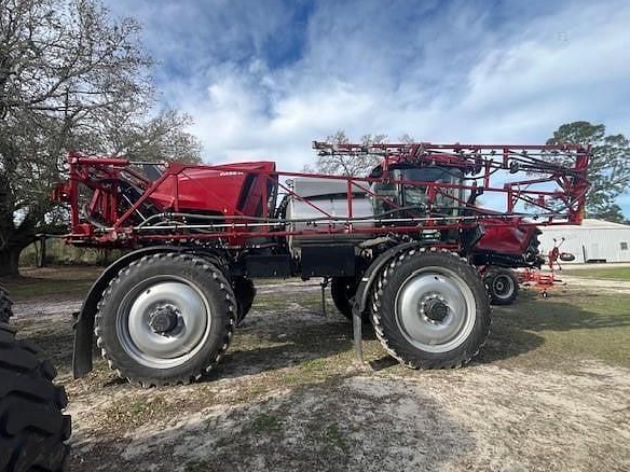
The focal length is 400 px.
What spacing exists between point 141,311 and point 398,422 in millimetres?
2669

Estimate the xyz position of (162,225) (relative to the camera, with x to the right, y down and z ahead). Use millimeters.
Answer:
(-1765, -119, 4533)

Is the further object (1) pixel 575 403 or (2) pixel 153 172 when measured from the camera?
(2) pixel 153 172

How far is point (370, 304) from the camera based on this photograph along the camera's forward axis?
4473 mm

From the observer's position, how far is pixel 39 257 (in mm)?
28885

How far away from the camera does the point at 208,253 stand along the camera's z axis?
4.53 m

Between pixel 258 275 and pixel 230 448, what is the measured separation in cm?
236

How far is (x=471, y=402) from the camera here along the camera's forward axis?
340 centimetres

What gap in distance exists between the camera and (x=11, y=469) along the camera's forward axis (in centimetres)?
123

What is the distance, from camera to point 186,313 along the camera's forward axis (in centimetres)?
403

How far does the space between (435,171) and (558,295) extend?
24.5 feet

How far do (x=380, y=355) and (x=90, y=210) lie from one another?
13.0 feet

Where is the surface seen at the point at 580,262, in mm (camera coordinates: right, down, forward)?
(23962, 2371, 36593)

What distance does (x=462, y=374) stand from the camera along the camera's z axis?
4.12 metres

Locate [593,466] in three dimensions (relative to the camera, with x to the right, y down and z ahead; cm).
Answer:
(169, 140, 248)

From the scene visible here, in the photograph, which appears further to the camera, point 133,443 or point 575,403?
point 575,403

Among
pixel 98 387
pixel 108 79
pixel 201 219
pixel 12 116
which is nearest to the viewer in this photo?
pixel 98 387

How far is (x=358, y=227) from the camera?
5.04 m

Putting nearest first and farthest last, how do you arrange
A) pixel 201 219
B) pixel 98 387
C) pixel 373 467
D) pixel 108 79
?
1. pixel 373 467
2. pixel 98 387
3. pixel 201 219
4. pixel 108 79

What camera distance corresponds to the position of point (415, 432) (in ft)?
9.42

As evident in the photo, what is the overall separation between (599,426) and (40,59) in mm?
16070

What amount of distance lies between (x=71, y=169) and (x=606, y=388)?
5815 mm
